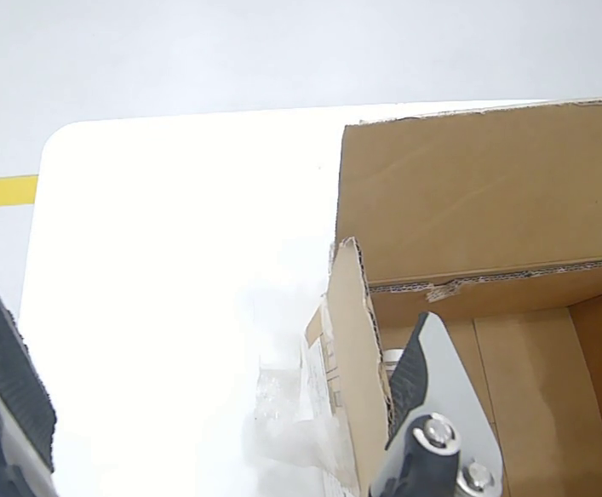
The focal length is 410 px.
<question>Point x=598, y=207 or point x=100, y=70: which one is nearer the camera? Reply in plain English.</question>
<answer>It's point x=598, y=207.</answer>
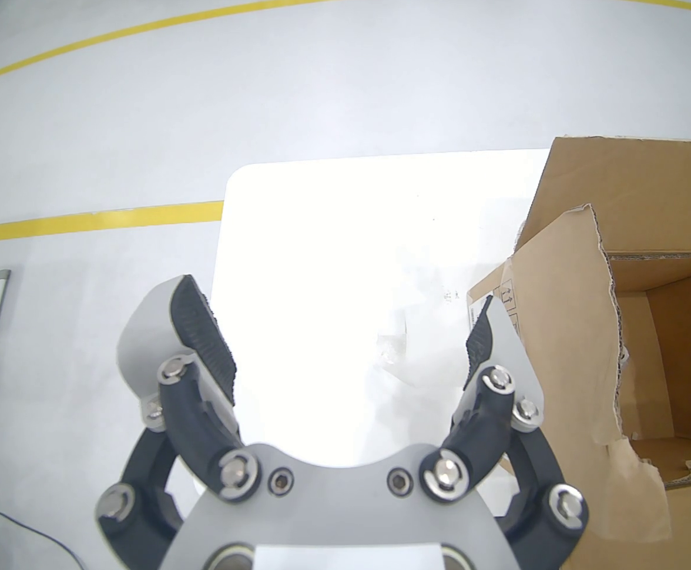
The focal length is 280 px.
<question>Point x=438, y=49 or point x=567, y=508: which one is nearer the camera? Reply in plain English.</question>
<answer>It's point x=567, y=508.</answer>
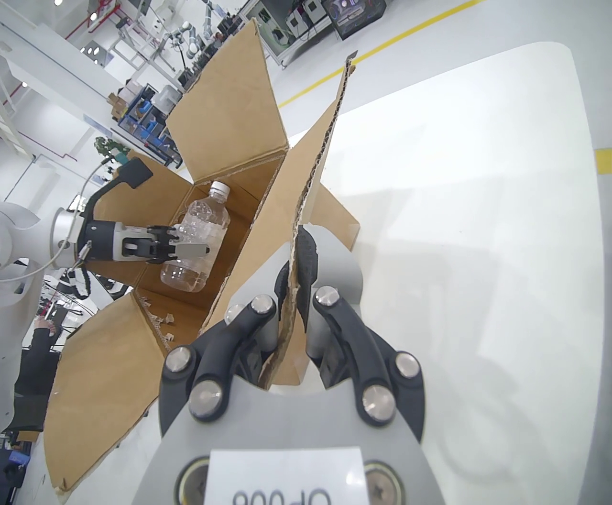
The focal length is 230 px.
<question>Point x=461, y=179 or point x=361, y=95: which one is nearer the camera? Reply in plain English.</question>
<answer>It's point x=461, y=179.</answer>
